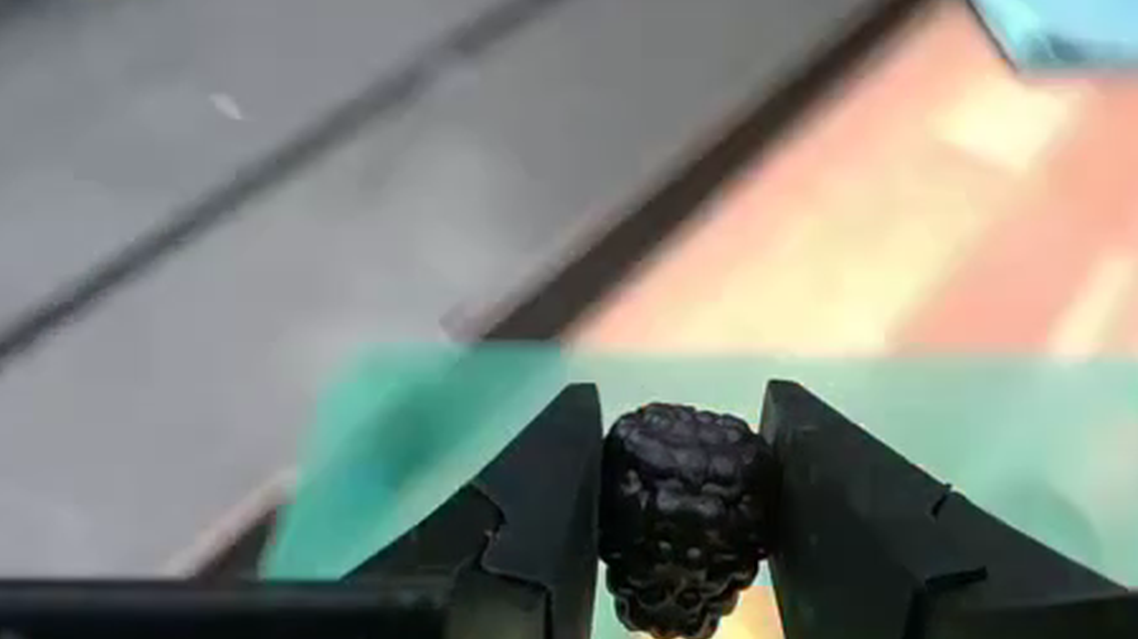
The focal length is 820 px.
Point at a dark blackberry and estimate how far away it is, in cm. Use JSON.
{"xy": [683, 518], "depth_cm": 8.6}
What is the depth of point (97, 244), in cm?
156.0
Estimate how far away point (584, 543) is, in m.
0.08
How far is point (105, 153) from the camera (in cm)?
174.9
